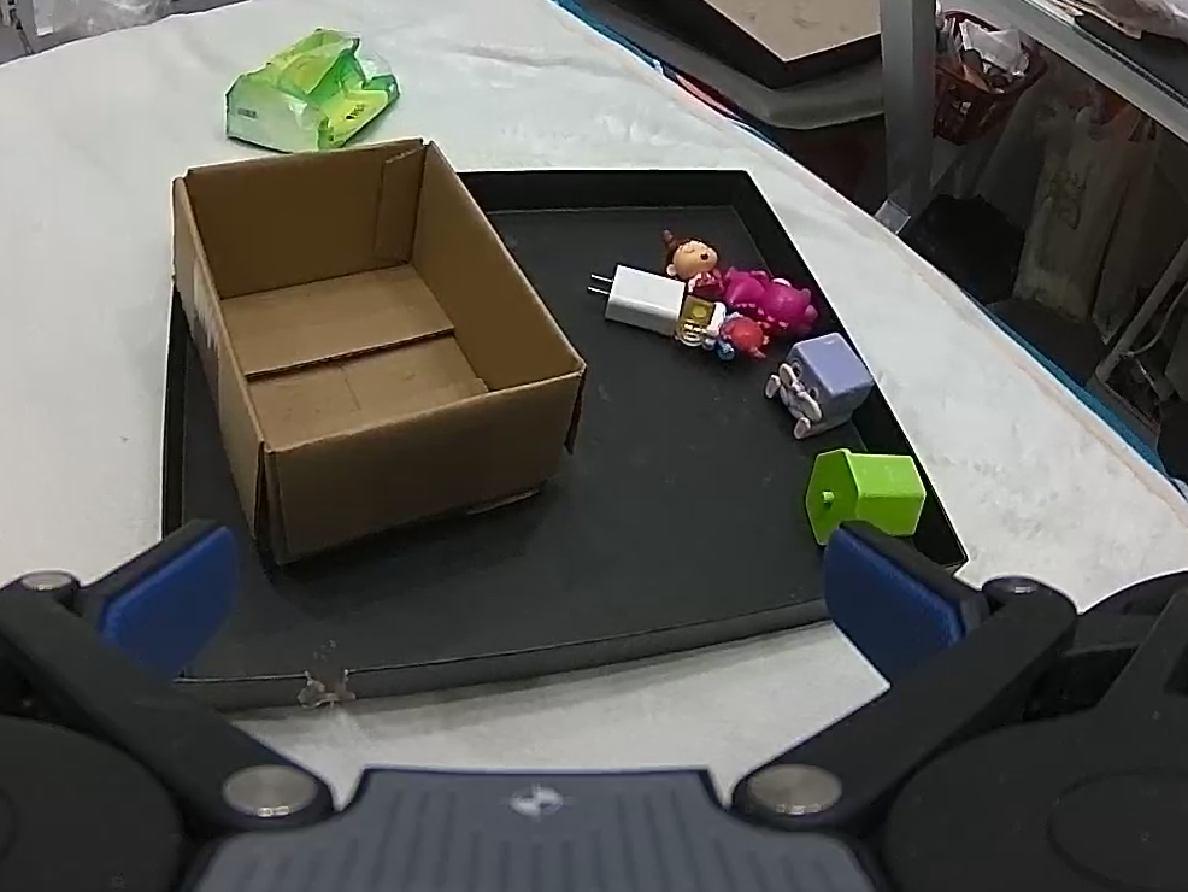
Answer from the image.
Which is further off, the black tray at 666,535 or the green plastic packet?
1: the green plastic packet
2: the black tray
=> 1: the green plastic packet
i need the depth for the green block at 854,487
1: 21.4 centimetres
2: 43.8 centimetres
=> 2: 43.8 centimetres
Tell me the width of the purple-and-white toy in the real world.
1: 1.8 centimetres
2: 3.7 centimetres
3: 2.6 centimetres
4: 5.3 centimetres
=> 4: 5.3 centimetres
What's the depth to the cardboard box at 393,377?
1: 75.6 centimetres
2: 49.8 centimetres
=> 2: 49.8 centimetres
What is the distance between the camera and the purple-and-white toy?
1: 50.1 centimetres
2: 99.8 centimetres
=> 1: 50.1 centimetres
